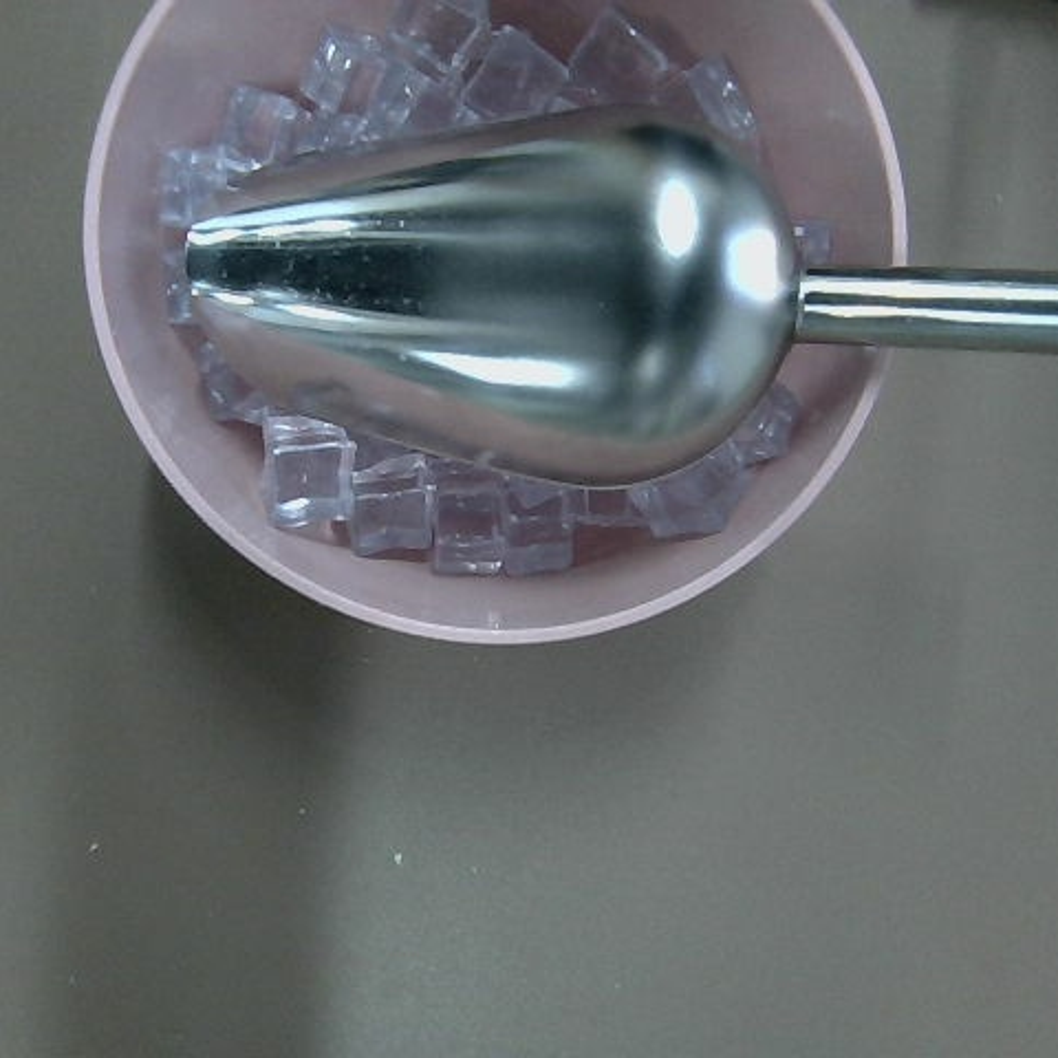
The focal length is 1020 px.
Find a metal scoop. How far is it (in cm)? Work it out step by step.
Position in the image: (492, 287)
Edge pixels: (662, 115), (717, 444)
Span in pixels = √((717 − 662)² + (444 − 115)²) = 334 px
Physical span ≈ 7.8 cm
Depth = focal length × physical span / span in pixels = 1020 × 7.8 / 334 = 23.8 cm
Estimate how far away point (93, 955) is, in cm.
33.2
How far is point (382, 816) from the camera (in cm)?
33.8
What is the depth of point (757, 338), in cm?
23.4
